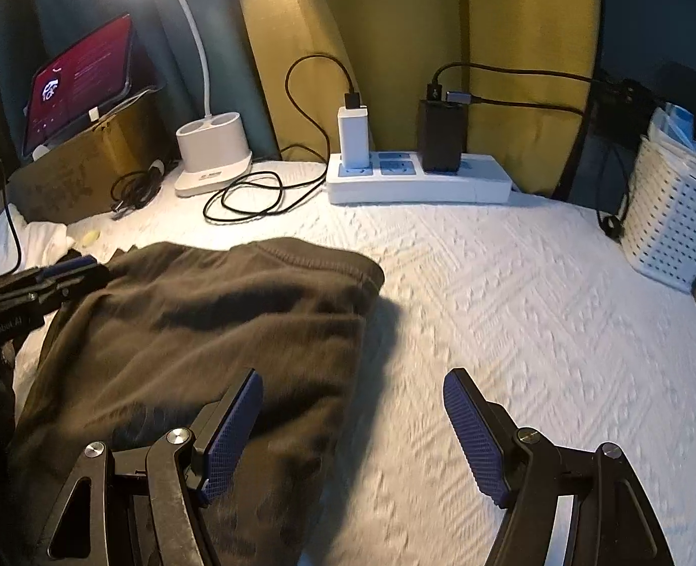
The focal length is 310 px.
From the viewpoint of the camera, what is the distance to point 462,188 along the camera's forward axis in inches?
10.92

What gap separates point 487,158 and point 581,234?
5.22 inches

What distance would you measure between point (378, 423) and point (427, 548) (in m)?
0.074

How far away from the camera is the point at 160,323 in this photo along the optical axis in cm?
17.1

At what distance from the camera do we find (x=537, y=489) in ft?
0.160

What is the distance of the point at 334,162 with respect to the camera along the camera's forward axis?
0.308 meters

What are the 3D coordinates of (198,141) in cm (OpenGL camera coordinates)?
(-19.2, 18.2, -33.4)

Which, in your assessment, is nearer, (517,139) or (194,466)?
(194,466)

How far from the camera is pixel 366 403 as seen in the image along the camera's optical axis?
161 mm

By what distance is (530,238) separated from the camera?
245mm

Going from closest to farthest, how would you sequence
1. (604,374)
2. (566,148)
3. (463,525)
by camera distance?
(463,525) → (604,374) → (566,148)

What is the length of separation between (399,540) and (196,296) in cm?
17.5

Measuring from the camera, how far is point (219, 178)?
34.3 centimetres

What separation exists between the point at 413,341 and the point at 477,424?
4.20 inches

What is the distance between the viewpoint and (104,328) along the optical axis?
0.544 ft

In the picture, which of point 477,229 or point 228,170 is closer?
point 477,229

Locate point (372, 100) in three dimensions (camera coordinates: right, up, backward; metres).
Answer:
(0.025, 0.189, -0.282)
